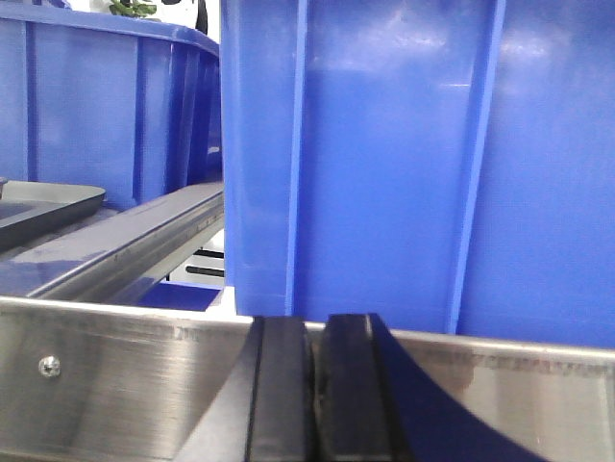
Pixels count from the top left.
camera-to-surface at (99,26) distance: 42.5 cm
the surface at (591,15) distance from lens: 17.7 cm
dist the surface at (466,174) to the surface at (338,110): 5.8 cm
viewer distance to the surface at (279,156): 20.3 cm
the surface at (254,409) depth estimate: 8.1 cm
